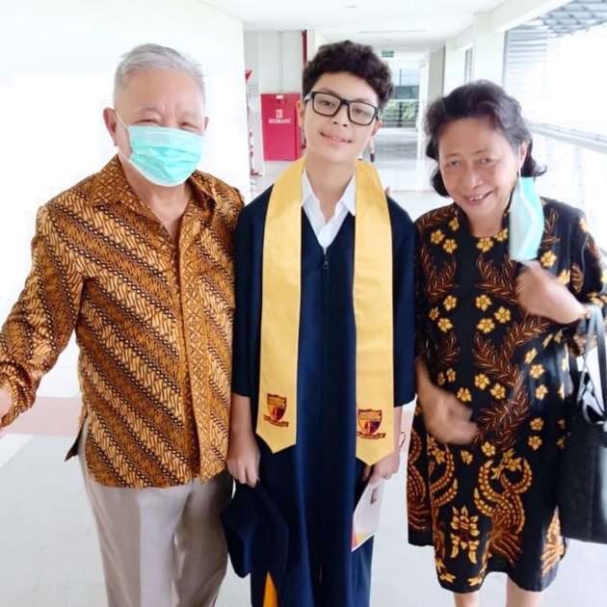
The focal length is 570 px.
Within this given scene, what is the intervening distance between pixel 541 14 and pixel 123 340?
8.62 m

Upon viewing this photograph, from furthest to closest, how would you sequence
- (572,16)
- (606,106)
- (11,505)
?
(572,16) > (606,106) > (11,505)

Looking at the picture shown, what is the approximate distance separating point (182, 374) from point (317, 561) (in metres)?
0.70

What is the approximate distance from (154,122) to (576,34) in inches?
414

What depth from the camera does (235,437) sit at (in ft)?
4.81

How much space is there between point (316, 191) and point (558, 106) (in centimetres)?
951

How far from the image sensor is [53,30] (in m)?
3.80

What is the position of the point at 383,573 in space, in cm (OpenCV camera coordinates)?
(29, 97, 205)

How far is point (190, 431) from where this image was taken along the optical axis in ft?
4.33

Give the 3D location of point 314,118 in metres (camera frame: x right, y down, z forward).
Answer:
(0.03, -0.43, 1.34)

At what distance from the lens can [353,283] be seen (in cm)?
135

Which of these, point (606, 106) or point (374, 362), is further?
point (606, 106)

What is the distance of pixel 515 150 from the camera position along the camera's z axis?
1.33 meters

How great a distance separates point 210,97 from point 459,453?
23.9ft

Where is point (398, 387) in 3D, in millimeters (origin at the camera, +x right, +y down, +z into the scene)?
(243, 216, 1470)

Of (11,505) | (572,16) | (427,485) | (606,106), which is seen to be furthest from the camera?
(572,16)

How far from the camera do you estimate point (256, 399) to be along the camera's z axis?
1.46 metres

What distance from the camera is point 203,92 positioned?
4.35 feet

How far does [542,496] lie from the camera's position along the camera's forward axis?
1.40m

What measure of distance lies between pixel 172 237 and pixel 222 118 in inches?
305

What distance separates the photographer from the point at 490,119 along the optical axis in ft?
4.25

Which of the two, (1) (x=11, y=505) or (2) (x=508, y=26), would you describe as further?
(2) (x=508, y=26)

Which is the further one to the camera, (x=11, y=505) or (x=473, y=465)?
(x=11, y=505)
